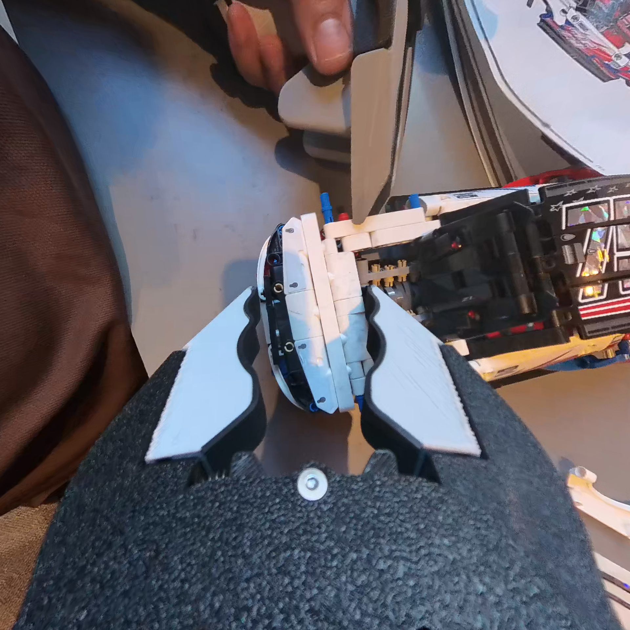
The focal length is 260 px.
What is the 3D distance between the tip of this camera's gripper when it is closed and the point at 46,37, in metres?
0.251

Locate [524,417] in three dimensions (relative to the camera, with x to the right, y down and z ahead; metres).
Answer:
(0.146, 0.072, 0.185)

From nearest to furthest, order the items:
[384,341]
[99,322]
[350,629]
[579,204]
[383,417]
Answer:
[350,629] < [383,417] < [384,341] < [579,204] < [99,322]

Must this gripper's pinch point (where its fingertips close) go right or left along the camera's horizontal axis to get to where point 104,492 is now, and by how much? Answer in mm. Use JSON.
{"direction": "left", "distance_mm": 42}

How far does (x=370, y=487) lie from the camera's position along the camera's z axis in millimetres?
51

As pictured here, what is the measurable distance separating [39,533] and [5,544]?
0.083 metres

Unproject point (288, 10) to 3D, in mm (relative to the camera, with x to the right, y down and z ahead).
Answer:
(-13, -152, 132)

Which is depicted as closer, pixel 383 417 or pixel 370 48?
pixel 383 417

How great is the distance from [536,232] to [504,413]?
0.098 m

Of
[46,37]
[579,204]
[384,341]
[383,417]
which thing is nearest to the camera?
[383,417]

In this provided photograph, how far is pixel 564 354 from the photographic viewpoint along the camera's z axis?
0.463 feet

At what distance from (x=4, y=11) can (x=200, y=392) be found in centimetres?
30.4

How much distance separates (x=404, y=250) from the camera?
0.494 ft

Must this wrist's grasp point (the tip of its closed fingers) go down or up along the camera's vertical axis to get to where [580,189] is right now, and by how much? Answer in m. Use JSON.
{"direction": "up", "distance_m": 0.044}

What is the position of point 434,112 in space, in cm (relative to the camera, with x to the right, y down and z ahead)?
(9.1, -15.4, 20.1)

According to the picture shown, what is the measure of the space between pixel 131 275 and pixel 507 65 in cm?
28.1

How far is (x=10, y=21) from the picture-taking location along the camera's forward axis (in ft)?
0.579

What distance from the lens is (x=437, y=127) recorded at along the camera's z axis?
0.200 meters

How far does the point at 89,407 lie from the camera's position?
6.26 inches

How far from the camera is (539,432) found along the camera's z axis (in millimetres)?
185

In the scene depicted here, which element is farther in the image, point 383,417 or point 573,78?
point 573,78

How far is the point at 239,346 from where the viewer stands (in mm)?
92

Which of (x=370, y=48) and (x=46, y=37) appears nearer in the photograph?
(x=370, y=48)

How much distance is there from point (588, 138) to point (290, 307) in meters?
0.203

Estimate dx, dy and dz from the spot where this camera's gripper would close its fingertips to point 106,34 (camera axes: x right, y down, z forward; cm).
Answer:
(-14.3, -17.9, 2.9)

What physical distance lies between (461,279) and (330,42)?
11.6 cm

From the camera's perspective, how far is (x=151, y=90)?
182 mm
